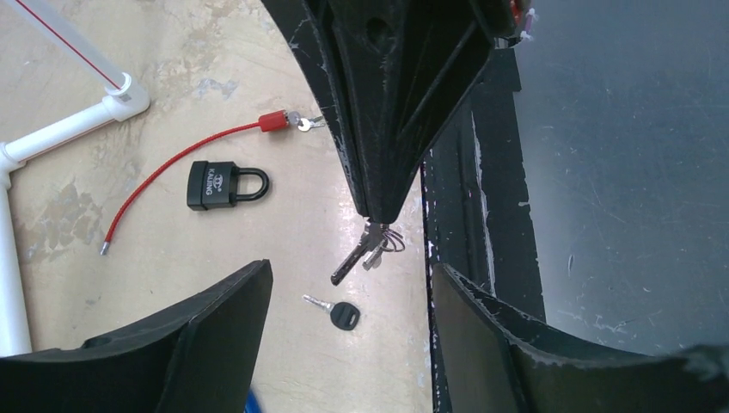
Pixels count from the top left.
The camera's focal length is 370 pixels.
Which would the camera see as farther away: point (348, 151) or the black-headed key located at (344, 315)? The black-headed key located at (344, 315)
The table located at (215, 249) is how far from the camera? About 41.4 cm
How far off is the black padlock located at (215, 187) from whoever took this picture? About 41.2 cm
Depth-wise, which is further back, point (81, 318) or point (53, 111)? Point (53, 111)
What is the depth value of point (150, 154)? About 46.3 cm
Looking at this photo, what's the depth of point (598, 125)? About 42.2 cm
How far apart, point to point, are the black padlock located at (215, 187) and the black-headed key located at (344, 315)? About 20.1 cm
